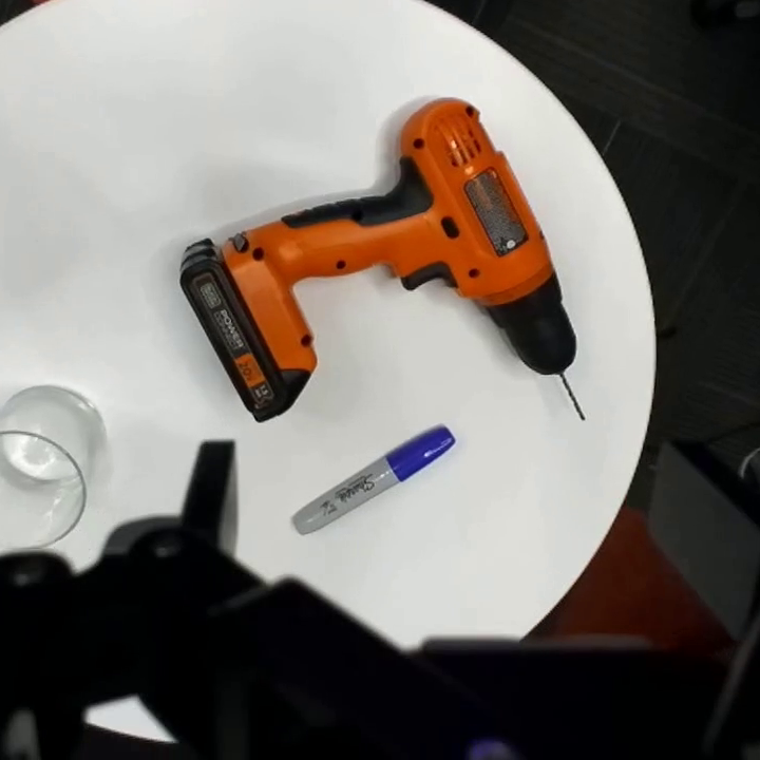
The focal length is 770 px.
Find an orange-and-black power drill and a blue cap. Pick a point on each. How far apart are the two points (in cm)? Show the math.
Orange-and-black power drill: pixel (448, 228), depth ~ 48.8 cm
Blue cap: pixel (424, 447), depth ~ 56.0 cm
Gap across the image ~ 14.4 cm
Depth gap = 56.0 - 48.8 = 7.2 cm
Distance = sqrt(gap across the image**2 + depth gap**2) = sqrt(14.4**2 + 7.2**2) = 16.1 cm
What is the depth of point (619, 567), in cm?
159.4
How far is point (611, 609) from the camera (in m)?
1.627
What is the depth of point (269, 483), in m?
0.581
